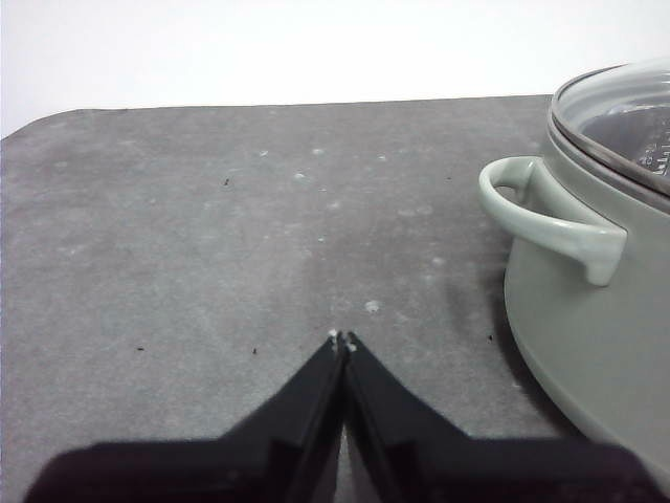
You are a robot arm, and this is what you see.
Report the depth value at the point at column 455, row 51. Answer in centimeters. 70.1 centimeters.
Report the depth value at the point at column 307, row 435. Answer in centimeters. 8.0 centimeters.
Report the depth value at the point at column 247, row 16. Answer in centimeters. 67.0 centimeters.
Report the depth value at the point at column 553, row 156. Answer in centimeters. 21.3 centimeters.
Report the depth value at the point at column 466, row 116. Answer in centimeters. 64.0 centimeters.
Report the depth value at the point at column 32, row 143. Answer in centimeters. 63.5 centimeters.
